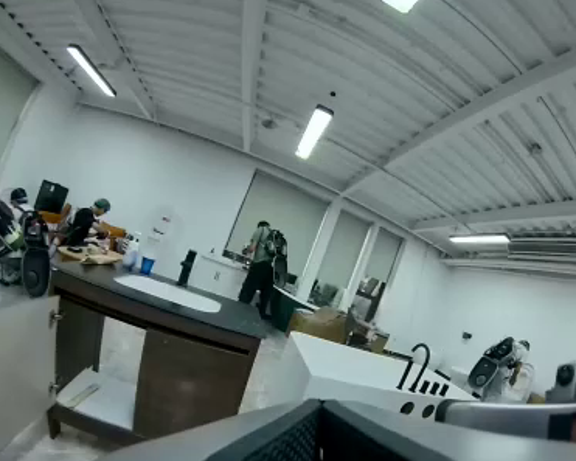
Tell me how far into the scene the cabinet at [148, 356] sits, measured from the camera. (Unit: m)
0.67 m
As seen in the photo, which lies farther from the camera: the spot at [455, 272] or the spot at [444, 146]?
the spot at [455, 272]
Could you estimate how far the spot at [114, 165] is from the camera? (Unit: m)
3.97 m
depth from camera for the spot at [511, 269]
(Unit: m)
3.35 m
How far does the spot at [252, 163] lie from the point of view of this shot? (Unit: m)
4.53 m
Distance of the spot at [246, 204] from the lens? (Unit: m)
4.50 m
Tell me how far into the scene the spot at [475, 142] sits, measured from the camera. (Unit: m)
2.01 m
